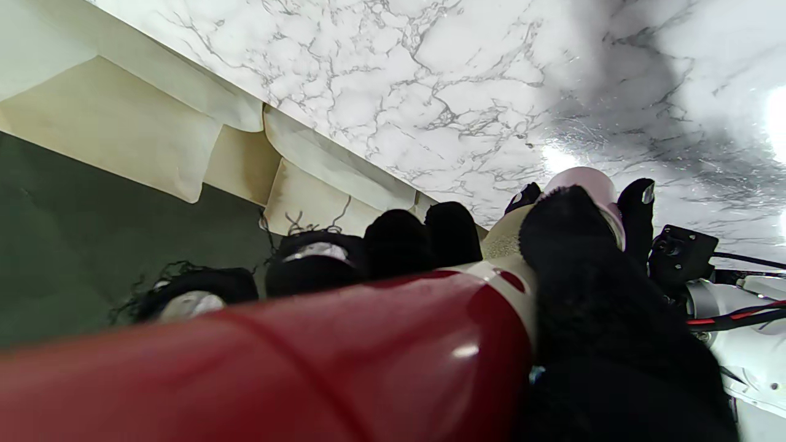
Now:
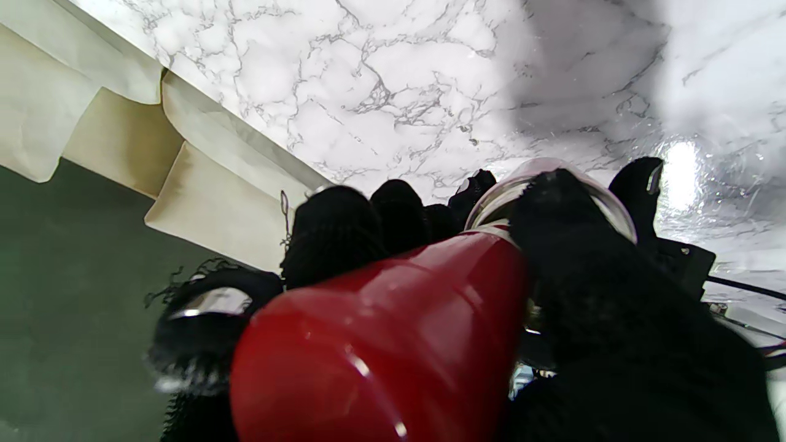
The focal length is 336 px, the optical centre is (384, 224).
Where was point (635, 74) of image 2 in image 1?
[669, 91]
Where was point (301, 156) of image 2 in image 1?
[376, 163]
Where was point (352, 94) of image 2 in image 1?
[423, 117]
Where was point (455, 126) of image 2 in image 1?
[512, 135]
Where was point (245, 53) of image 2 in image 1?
[339, 95]
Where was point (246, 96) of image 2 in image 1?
[335, 123]
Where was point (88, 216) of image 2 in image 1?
[223, 224]
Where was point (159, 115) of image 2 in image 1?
[263, 139]
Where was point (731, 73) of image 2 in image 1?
[755, 86]
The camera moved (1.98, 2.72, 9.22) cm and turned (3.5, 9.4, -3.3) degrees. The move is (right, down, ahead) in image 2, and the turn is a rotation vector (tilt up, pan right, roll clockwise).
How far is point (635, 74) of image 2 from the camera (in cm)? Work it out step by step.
In image 1: (669, 91)
Lens distortion: small
Without the rotation = (669, 91) rotated by (-3.5, -9.4, 3.3) degrees = (586, 140)
Parallax in y = 140 − 74 = 66 px
Pixels from centre = 140 − 224 = -84 px
Depth = (focal length × move down − pixels from centre × move ahead) / parallax = (336 × 2.72 − (-84) × 9.22) / 66 = (913.92 − (-774.48)) / 66 = 1688.4 / 66 = 25.6 cm
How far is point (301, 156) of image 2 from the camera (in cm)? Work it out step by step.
In image 1: (376, 163)
Lens distortion: small
Without the rotation = (376, 163) rotated by (-3.5, -9.4, 3.3) degrees = (323, 181)
Parallax in y = 181 − 156 = 25 px
Pixels from centre = 181 − 224 = -43 px
Depth = (focal length × move down − pixels from centre × move ahead) / parallax = (336 × 2.72 − (-43) × 9.22) / 25 = (913.92 − (-396.46)) / 25 = 1310.38 / 25 = 52.4 cm
